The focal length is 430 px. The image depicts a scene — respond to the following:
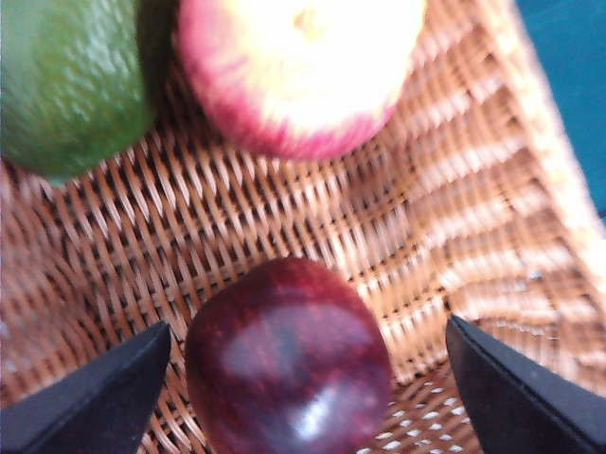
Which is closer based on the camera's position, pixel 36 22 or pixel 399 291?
pixel 36 22

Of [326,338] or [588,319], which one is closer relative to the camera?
[326,338]

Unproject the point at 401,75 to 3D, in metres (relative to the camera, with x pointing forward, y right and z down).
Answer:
(0.119, 0.025, -0.042)

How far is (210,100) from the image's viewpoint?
0.378ft

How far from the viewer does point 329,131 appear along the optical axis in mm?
116

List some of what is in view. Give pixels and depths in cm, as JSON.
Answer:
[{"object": "plum", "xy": [290, 358], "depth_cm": 10.9}, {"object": "apple", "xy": [299, 72], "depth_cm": 10.9}, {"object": "basket", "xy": [473, 237], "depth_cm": 16.2}]

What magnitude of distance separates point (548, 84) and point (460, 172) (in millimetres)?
87

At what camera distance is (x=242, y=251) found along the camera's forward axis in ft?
0.555

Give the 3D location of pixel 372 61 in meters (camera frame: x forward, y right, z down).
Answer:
(0.112, 0.016, -0.043)

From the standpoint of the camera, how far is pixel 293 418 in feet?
0.351

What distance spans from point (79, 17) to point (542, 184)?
141 mm

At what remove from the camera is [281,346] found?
109mm

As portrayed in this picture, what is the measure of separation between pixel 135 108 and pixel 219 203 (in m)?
0.051

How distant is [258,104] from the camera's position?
0.359 feet

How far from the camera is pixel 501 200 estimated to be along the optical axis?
0.487 feet

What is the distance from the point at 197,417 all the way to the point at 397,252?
102mm

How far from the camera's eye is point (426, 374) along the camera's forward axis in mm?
182
